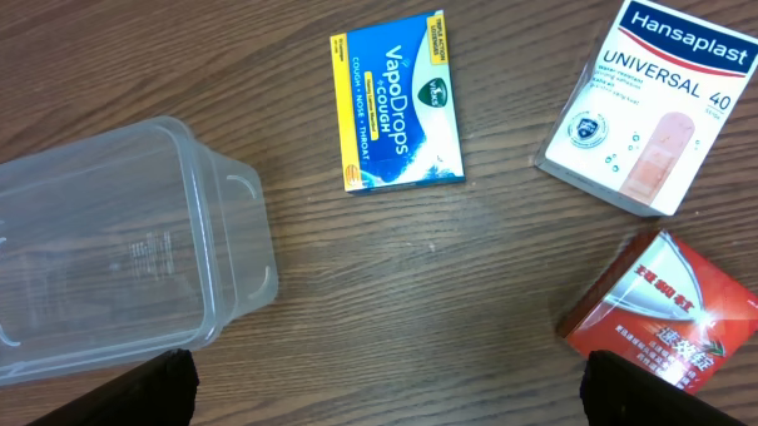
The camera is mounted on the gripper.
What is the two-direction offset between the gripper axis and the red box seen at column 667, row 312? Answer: right 16.0 cm, then down 7.0 cm
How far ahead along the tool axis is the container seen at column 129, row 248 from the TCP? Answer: 23.2 cm
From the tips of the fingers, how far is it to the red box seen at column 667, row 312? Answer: 21.0 cm
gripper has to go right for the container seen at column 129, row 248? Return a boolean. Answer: false
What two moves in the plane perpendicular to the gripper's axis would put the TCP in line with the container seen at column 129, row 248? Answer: left 21.9 cm, then down 9.1 cm
